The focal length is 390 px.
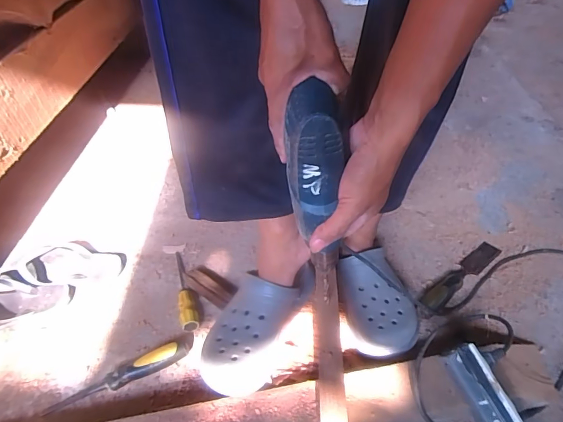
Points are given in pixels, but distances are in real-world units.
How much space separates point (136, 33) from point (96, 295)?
113.7 cm

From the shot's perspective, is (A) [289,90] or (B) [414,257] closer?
(A) [289,90]

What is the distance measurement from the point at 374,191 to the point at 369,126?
5.8 centimetres

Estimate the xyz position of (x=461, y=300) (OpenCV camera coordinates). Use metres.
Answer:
(0.322, 0.161, 0.671)

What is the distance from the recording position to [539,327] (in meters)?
0.624

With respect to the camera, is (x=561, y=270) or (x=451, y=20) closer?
(x=451, y=20)

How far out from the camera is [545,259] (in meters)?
0.719

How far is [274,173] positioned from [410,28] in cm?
24.0

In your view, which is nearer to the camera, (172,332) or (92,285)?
(172,332)

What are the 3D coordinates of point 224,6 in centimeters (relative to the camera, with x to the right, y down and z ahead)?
(-5.6, -20.4, 40.0)

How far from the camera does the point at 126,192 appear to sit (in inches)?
52.09

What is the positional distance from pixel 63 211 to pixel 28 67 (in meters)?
0.361

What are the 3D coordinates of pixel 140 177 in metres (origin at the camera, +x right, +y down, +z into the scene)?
(-0.502, -0.118, 1.402)

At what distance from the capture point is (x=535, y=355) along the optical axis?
1.904 ft

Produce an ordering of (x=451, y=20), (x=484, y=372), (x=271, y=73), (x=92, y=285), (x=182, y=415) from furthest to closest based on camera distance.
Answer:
(x=92, y=285), (x=182, y=415), (x=484, y=372), (x=271, y=73), (x=451, y=20)

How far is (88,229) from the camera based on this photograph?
44.93 inches

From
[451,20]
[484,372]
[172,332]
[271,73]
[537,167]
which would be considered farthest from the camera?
[537,167]

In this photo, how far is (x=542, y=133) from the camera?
3.370ft

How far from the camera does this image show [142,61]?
59.77 inches

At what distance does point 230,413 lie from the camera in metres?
0.526

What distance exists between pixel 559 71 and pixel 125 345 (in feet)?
5.333

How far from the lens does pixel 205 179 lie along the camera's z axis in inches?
20.09

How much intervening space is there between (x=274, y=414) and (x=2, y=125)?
0.838m
